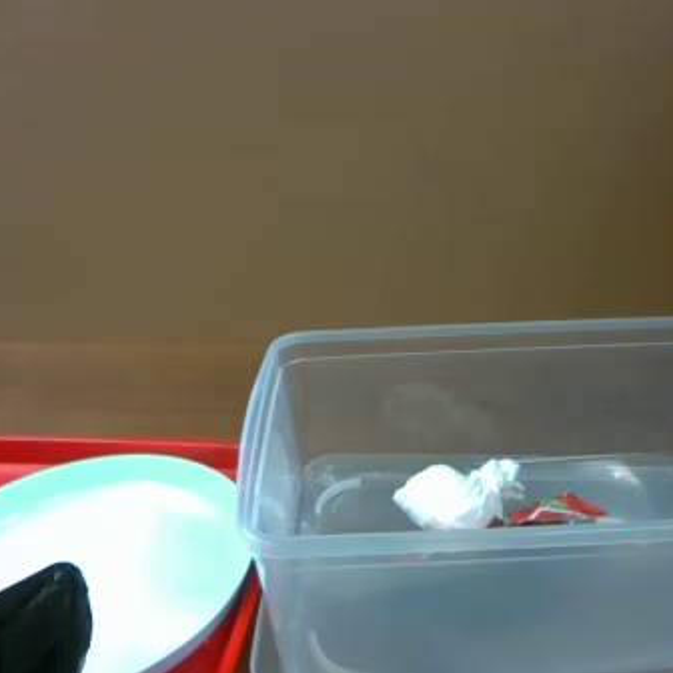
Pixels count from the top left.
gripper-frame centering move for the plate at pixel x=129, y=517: left by 16cm, then down by 18cm
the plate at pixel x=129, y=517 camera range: 39cm
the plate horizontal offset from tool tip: left by 16cm
